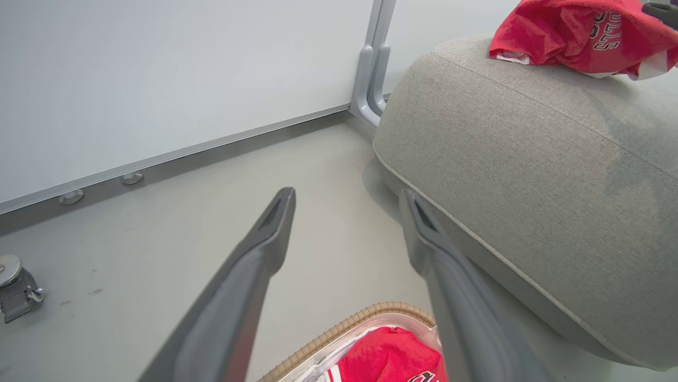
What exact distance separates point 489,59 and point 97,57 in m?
0.549

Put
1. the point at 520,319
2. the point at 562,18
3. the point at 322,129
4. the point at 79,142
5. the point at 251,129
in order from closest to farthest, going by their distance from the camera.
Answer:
1. the point at 562,18
2. the point at 79,142
3. the point at 520,319
4. the point at 251,129
5. the point at 322,129

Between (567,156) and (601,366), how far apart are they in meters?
0.413

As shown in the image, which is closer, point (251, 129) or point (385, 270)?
point (385, 270)

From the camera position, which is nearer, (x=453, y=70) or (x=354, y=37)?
(x=453, y=70)

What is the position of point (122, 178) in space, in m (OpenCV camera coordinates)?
(-0.443, -0.009, 0.513)

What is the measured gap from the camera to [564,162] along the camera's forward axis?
30.3 centimetres

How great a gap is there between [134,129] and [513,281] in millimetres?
673

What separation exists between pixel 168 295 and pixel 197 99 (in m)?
0.331

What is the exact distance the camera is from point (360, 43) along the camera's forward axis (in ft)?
2.068

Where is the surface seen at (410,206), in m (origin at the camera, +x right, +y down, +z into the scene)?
(0.026, 0.009, 0.095)

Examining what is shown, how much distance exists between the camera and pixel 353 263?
48.0cm

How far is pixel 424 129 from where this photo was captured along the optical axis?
1.373 feet

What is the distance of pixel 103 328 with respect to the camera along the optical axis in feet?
1.111

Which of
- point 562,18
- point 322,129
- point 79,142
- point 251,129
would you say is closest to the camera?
point 562,18

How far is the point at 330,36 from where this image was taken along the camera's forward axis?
0.561 metres

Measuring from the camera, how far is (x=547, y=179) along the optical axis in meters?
0.317

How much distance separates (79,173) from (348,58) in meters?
0.583

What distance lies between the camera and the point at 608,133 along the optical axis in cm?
28.7

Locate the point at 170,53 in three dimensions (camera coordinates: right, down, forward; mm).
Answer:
(-259, -199, 388)

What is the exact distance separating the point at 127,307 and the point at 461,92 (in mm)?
579

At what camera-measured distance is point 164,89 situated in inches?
16.28

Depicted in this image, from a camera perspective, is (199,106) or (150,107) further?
(199,106)
